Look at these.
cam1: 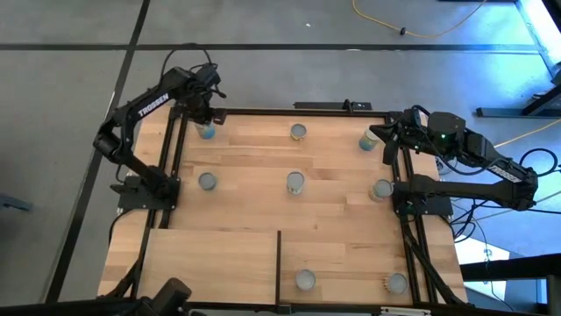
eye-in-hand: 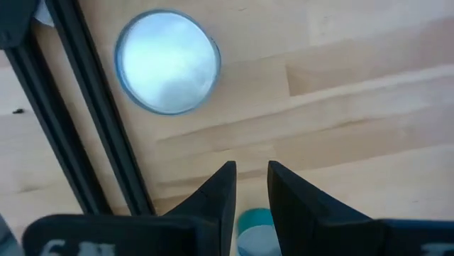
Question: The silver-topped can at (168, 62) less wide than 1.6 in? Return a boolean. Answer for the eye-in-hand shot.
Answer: false

